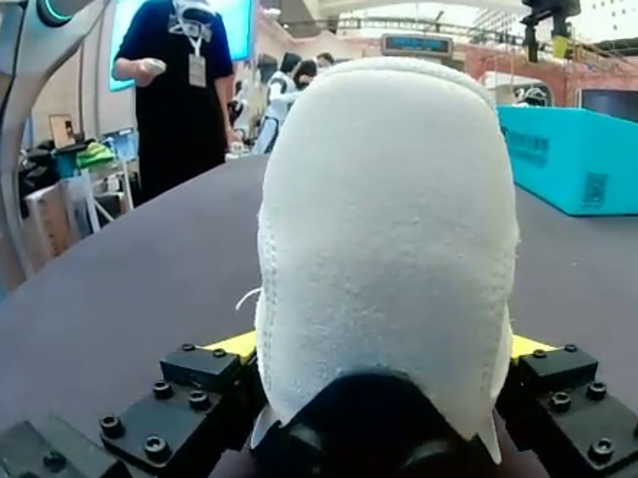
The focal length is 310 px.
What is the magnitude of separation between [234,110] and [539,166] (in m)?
4.362

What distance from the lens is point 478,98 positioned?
2.17 inches

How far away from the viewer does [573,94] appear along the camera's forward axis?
442.4cm

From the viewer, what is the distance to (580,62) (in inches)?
157.56

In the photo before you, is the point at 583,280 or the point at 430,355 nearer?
the point at 430,355

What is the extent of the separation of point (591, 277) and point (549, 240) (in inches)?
3.03

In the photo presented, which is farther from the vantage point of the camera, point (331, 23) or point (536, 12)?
point (331, 23)

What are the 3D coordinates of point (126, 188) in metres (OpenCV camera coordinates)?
(-1.405, -0.324, 1.843)

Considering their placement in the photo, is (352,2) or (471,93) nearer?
(471,93)

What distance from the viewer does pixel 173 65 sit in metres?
0.936

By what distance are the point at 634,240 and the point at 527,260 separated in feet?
0.589

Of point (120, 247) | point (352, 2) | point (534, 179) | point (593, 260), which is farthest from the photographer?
point (352, 2)

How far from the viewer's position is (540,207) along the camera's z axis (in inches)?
12.91

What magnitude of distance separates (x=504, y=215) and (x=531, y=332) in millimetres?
131

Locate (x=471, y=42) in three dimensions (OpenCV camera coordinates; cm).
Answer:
(323.1, -446.6, 515.8)

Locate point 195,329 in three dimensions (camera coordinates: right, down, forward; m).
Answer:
(-0.079, 0.056, 0.174)

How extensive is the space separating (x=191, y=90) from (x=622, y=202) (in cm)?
132.2

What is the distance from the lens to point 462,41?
204.66 inches

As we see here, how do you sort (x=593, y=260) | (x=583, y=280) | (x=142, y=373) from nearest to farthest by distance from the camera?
(x=142, y=373) → (x=583, y=280) → (x=593, y=260)

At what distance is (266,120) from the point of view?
3.099 metres

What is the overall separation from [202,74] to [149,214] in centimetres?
93.1

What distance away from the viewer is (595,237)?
228mm

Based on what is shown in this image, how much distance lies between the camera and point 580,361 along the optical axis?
0.055 m
